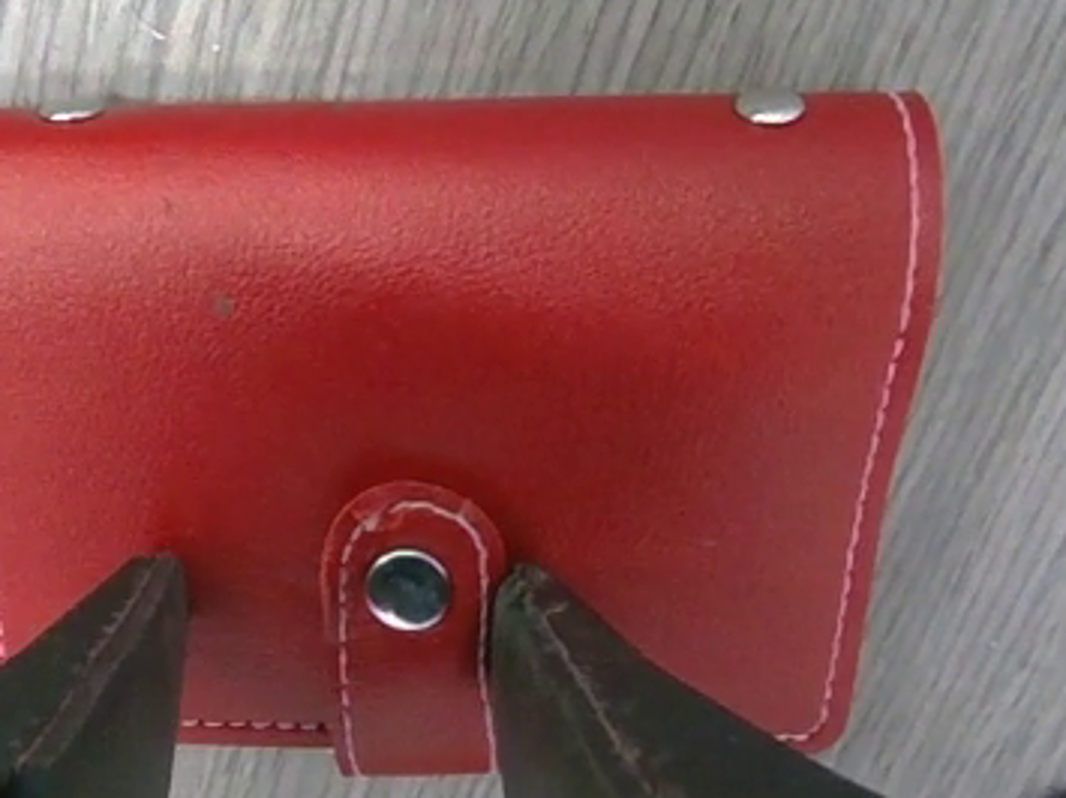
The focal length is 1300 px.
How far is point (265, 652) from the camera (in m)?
0.15
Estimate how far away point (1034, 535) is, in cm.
15.8
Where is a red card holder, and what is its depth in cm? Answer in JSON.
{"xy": [481, 331], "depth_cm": 13.2}
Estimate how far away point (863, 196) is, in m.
0.12
